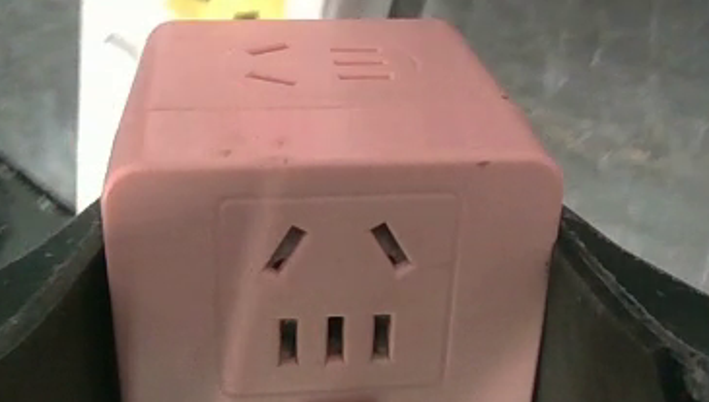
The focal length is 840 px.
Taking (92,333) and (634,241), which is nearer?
(92,333)

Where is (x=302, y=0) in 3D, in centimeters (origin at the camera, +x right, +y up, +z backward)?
(-1.1, 4.3, -17.7)

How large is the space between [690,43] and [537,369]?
0.260 feet

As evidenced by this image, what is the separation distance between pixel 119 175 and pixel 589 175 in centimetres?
12.5

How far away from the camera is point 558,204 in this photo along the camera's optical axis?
0.11 meters

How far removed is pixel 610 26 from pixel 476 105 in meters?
0.07

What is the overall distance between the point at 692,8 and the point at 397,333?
0.10m

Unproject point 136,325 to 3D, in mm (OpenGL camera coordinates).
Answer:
(-28, -16, -108)

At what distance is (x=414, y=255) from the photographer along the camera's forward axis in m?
0.11

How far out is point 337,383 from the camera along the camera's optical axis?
116mm

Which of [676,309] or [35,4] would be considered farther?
[35,4]

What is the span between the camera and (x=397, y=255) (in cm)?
10.9

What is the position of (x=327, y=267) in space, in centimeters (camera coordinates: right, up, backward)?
(-0.3, -0.8, -10.8)

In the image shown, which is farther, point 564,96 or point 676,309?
point 564,96

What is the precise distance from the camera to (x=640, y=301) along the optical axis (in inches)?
3.70

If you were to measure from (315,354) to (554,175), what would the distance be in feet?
0.13

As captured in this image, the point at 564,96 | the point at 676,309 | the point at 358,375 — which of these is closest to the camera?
the point at 676,309

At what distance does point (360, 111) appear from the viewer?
0.375ft

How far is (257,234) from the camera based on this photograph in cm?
10.5

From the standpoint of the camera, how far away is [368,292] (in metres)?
0.11

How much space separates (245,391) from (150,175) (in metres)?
0.03

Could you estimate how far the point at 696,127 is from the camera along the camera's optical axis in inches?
6.86

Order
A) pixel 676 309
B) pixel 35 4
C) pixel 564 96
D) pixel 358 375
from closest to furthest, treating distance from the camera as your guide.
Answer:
pixel 676 309, pixel 358 375, pixel 564 96, pixel 35 4
